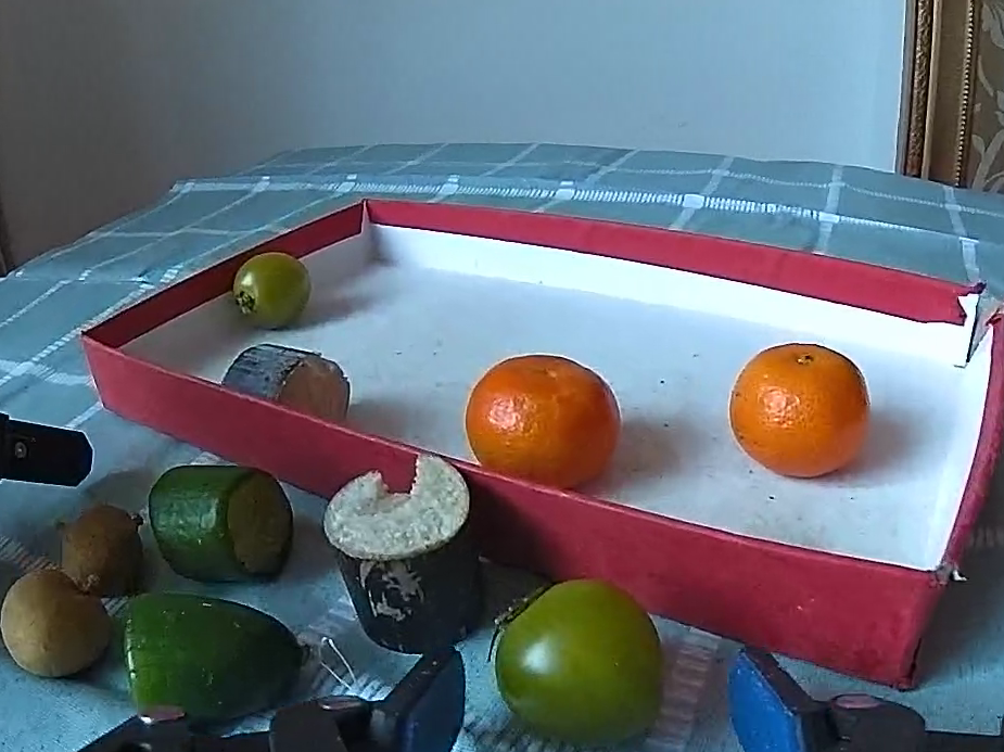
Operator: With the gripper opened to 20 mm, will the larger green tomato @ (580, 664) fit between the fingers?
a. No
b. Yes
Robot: a
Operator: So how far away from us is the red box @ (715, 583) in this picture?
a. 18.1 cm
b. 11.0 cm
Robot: a
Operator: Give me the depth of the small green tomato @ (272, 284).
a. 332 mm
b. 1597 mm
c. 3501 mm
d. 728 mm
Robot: a
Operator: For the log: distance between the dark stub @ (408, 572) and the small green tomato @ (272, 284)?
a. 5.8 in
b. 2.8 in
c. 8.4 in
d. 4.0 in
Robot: c
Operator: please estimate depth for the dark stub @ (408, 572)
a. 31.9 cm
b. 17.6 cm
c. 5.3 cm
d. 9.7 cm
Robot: b
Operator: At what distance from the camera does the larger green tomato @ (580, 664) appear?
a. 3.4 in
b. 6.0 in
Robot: b
